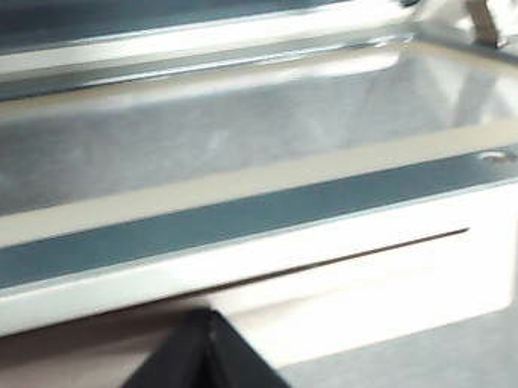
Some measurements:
Operator: How far away from the fingertips is the point at (x=205, y=320) (millimetres)? Format: JSON
Robot: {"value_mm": 7}
